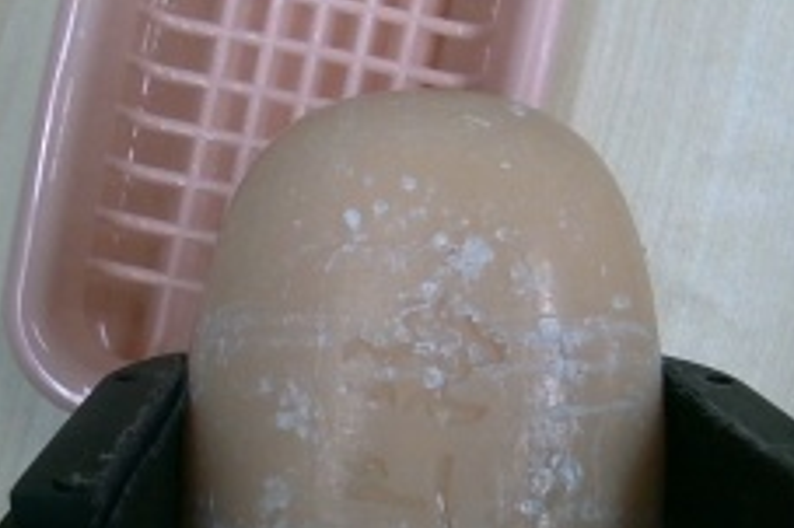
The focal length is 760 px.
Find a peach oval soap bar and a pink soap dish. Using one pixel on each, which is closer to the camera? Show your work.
Peach oval soap bar: at (424, 428), depth ≈ 7.1 cm
Pink soap dish: at (218, 36), depth ≈ 15.1 cm
Depths: 7.1 < 15.1
Closer to the camera: peach oval soap bar
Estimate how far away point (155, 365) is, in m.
0.092
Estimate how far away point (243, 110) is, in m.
0.151
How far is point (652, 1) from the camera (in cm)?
15.6
